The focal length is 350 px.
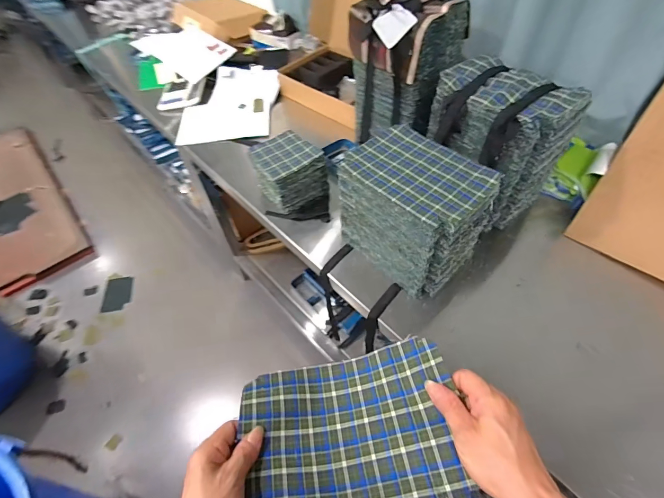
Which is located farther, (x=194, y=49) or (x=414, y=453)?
(x=194, y=49)

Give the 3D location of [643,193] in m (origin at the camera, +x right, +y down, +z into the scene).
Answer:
(0.672, -0.121, 0.772)

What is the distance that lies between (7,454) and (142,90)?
1.219 m

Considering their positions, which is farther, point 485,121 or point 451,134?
point 451,134

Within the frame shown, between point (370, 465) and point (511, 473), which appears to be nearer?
point (511, 473)

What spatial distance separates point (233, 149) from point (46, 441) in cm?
131.4

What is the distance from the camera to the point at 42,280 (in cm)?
184.1

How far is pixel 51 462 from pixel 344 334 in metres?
0.946

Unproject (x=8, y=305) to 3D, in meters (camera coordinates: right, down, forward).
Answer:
(-1.490, 0.259, 1.599)

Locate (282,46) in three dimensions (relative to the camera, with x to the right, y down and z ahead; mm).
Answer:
(-205, -827, 1427)

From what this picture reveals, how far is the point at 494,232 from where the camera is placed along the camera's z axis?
860mm

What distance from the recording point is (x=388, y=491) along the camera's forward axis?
1.167 feet

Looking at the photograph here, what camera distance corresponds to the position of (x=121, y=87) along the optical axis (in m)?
1.387

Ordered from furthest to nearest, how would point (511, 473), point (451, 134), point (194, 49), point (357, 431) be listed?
point (194, 49) → point (451, 134) → point (357, 431) → point (511, 473)

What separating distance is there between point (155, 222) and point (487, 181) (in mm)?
2103

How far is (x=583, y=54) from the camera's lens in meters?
0.801

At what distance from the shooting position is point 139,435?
1.412m

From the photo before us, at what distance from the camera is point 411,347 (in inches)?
17.03

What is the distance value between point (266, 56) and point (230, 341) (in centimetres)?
129.7

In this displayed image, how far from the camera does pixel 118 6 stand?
1.818m

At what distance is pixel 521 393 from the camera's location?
0.684 m

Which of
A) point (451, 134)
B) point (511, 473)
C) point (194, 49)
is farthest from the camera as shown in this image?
point (194, 49)

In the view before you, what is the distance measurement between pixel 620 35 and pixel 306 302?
3.972 ft
